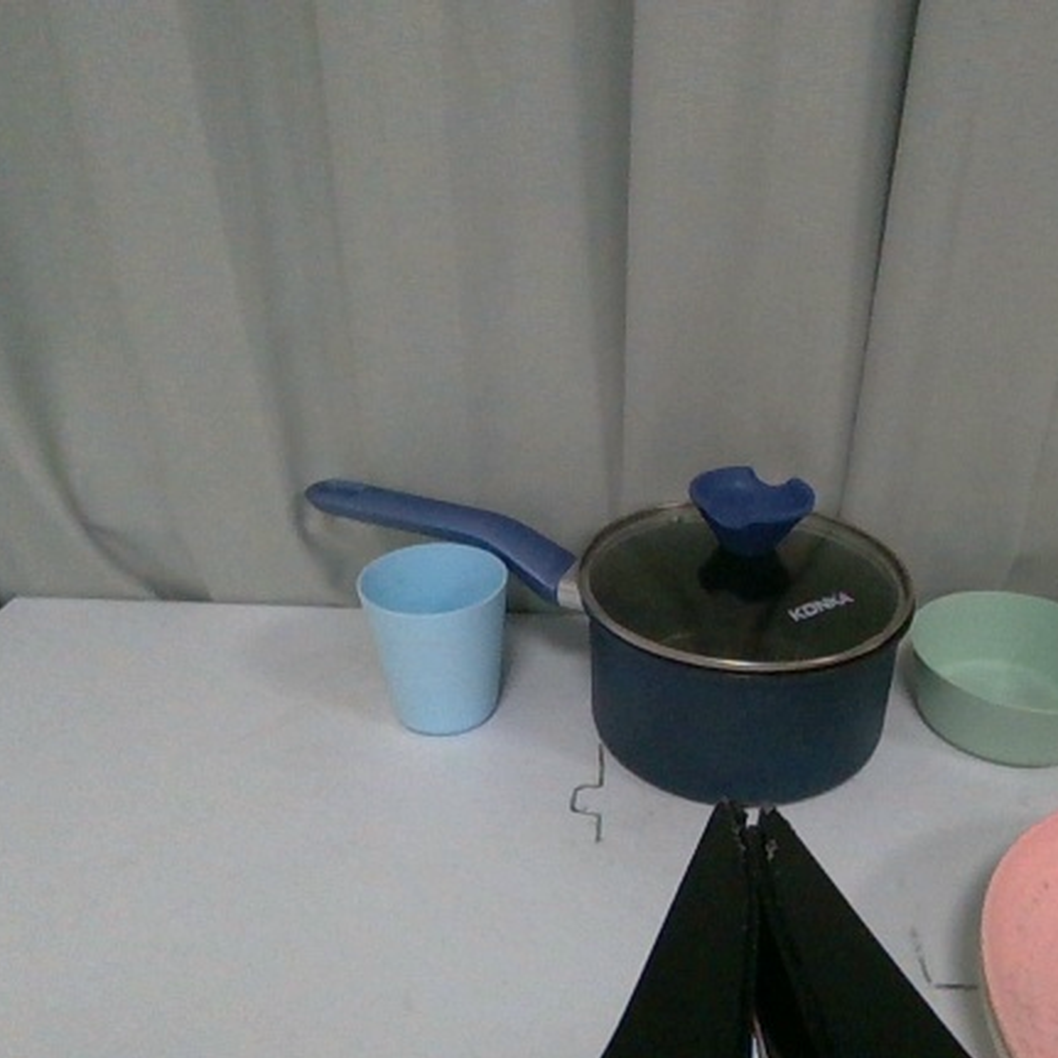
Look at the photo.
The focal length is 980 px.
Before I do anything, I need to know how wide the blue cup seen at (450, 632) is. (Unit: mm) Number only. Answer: 64
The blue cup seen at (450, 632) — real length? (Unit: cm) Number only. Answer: 10.4
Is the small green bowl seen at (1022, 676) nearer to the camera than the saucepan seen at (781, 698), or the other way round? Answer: saucepan
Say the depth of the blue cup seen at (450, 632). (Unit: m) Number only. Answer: 0.494
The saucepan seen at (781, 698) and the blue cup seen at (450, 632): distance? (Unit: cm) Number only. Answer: 16.9
